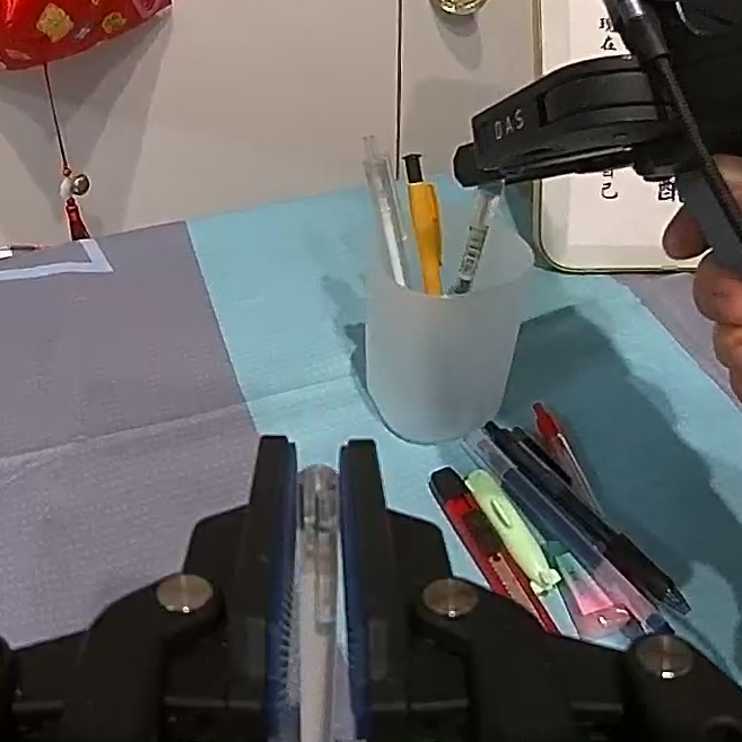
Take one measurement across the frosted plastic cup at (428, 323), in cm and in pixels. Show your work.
True size ≈ 6.9 cm
Edge pixels: (366, 322), (520, 325)
Size in the image = √((520 − 366)² + (325 − 322)²) = 154 px
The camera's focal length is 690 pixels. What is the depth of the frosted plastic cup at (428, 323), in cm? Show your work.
Depth = focal length × true size ÷ size in the image = 690 × 6.9 ÷ 154 = 30.9 cm
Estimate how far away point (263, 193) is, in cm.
74.6
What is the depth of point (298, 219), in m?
0.502
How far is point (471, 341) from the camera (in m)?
0.295
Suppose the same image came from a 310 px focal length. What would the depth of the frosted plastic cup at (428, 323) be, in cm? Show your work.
Depth = focal length × true size ÷ size in the image = 310 × 6.9 ÷ 154 = 13.9 cm
